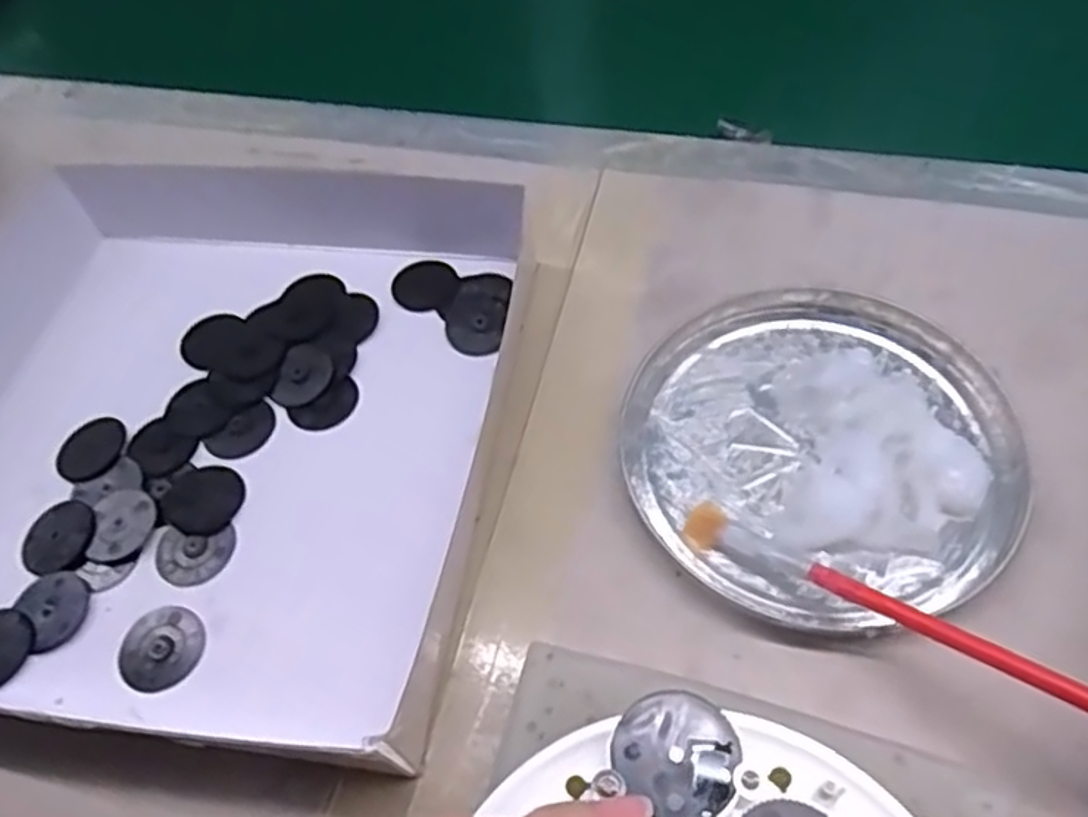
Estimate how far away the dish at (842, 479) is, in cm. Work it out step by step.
Opposite edges: (618, 456), (1028, 458)
True span ~ 13.9 cm
Span in pixels = sqrt((1028 - 618)**2 + (458 - 456)**2) = 410 px
Focal length ~ 840 px
Depth = focal length * true span / span in pixels = 840 * 13.9 / 410 = 28.5 cm
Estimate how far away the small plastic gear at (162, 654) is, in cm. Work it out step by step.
Opposite edges: (120, 648), (204, 648)
True span ~ 2.7 cm
Span in pixels = 204 - 120 = 84 px
Depth = focal length * true span / span in pixels = 840 * 2.7 / 84 = 27.0 cm
